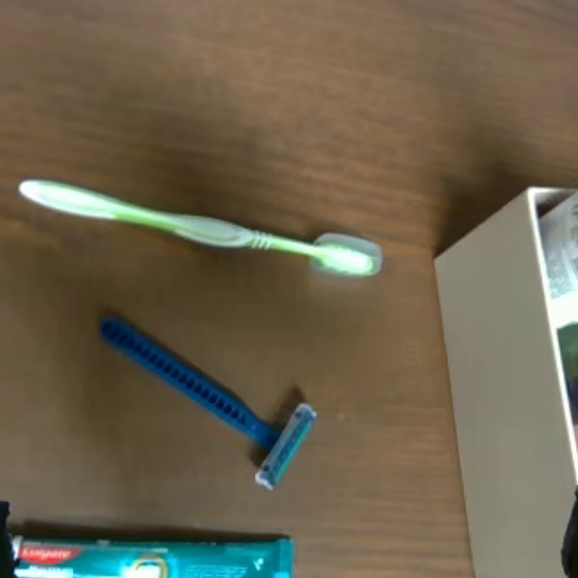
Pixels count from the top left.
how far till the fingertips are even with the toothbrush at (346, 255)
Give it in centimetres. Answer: about 22.1 centimetres
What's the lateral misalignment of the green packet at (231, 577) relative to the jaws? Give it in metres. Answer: left: 0.020 metres
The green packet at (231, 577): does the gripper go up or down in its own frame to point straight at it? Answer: down
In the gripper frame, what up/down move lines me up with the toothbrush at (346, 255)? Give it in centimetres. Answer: down: 3.2 centimetres
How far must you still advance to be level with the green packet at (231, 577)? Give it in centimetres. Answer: about 11.6 centimetres
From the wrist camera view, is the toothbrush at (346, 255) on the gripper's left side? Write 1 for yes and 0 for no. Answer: 0
